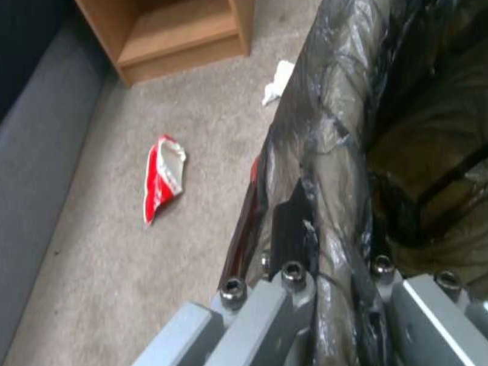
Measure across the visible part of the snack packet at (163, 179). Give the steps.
Actual size ~ 8.3 cm
Edges: (146, 178), (182, 182)
Size in pixels = sqrt((182 - 146)**2 + (182 - 178)**2) = 36 px
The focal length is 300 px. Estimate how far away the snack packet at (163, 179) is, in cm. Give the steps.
Distance from the camera = focal length * actual size / size in pixels = 300 * 8.3 / 36 = 69.2 cm
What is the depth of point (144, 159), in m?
0.764
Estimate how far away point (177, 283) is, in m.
0.580
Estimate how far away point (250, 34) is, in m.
0.881
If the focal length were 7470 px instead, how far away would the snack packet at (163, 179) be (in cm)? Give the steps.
Distance from the camera = focal length * actual size / size in pixels = 7470 * 8.3 / 36 = 1722.3 cm
